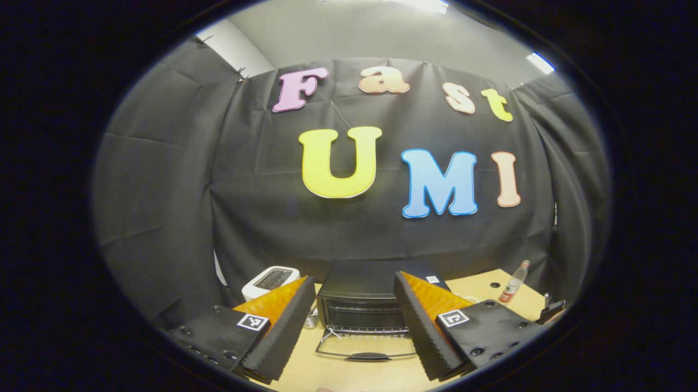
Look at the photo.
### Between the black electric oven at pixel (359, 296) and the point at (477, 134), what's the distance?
About 89.8 centimetres apart.

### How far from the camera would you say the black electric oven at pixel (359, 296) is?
It's roughly 35.7 centimetres from the lens.

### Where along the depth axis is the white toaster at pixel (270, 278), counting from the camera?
The white toaster at pixel (270, 278) sits about 47.2 centimetres away.

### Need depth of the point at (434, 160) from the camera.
I'd estimate 64.8 centimetres.

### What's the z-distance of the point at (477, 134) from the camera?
The camera is 61.5 centimetres from the point at (477, 134).

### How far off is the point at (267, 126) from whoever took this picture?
71.1 centimetres.

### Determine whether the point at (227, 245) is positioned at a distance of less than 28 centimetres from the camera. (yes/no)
no

